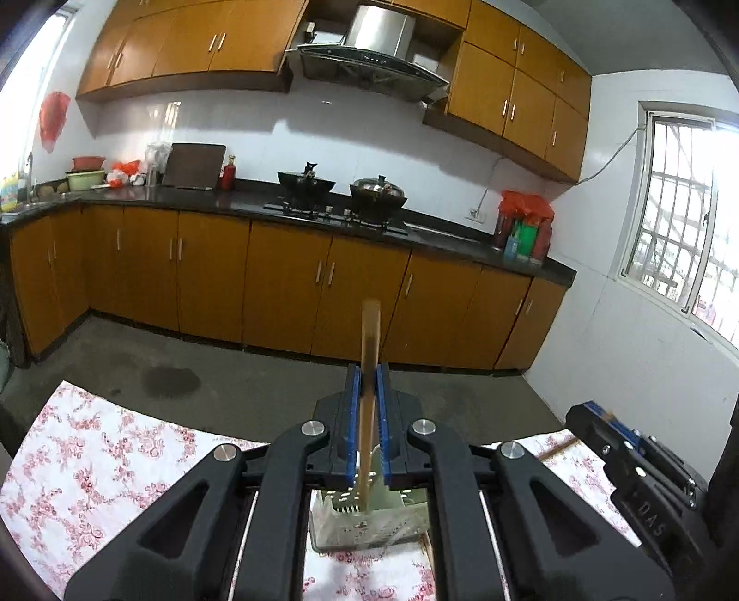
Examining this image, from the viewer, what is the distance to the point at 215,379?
1198mm

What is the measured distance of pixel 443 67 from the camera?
1.297 metres

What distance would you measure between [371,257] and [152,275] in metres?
1.148

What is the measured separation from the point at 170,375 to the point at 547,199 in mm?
2749

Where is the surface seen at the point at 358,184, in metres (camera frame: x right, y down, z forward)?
(-0.055, -0.614, 1.427)

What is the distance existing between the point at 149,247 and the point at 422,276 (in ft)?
4.641

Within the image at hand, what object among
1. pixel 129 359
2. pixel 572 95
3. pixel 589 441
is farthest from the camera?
pixel 572 95

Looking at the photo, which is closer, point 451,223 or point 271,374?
point 271,374

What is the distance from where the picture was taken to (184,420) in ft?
3.022

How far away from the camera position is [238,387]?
3.955 feet

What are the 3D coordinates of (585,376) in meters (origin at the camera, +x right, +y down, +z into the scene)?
(1.336, 0.470, 1.330)

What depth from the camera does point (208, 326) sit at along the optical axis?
1.342 meters

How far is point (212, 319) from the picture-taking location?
1.328 m

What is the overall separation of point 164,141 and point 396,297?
6.118 feet

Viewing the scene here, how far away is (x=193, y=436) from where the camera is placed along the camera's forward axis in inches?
11.88

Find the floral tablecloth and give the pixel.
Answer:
(93, 463)

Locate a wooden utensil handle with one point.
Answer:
(370, 342)

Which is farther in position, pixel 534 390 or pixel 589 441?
pixel 534 390

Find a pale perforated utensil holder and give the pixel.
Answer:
[365,518]

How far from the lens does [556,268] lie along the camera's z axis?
5.590ft
